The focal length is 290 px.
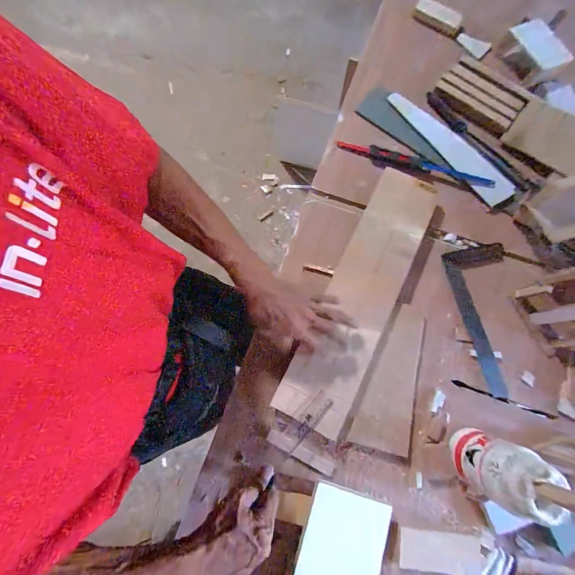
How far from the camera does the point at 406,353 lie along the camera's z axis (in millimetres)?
475

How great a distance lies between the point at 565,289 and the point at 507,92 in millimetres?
424

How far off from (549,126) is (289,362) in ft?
2.177

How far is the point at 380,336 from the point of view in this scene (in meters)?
0.466

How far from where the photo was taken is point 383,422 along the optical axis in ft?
1.446

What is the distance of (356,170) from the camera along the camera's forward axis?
56.1 cm

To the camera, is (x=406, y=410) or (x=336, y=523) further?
(x=406, y=410)

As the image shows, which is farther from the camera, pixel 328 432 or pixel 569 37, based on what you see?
pixel 569 37

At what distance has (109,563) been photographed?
11.30 inches

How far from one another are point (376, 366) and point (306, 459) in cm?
17.9

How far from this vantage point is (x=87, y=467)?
26.4cm

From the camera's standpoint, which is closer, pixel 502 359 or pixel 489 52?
pixel 502 359

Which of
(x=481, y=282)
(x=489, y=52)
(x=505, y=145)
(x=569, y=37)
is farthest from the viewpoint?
(x=569, y=37)

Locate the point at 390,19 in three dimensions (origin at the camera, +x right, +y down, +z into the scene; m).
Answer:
(0.241, -0.629, 0.669)

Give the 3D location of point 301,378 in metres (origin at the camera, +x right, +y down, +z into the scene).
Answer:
(0.021, 0.139, 0.435)

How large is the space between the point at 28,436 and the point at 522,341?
0.672 meters

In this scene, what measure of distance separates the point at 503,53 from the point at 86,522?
1.044 meters

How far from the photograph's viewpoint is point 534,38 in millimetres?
597

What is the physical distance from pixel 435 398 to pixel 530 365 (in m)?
0.173

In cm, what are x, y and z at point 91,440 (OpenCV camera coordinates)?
(-18.8, 14.7, 27.4)

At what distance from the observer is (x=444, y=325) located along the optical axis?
497 millimetres

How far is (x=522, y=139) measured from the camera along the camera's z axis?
56.2cm

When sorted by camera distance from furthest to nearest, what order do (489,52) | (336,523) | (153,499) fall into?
(153,499) → (489,52) → (336,523)
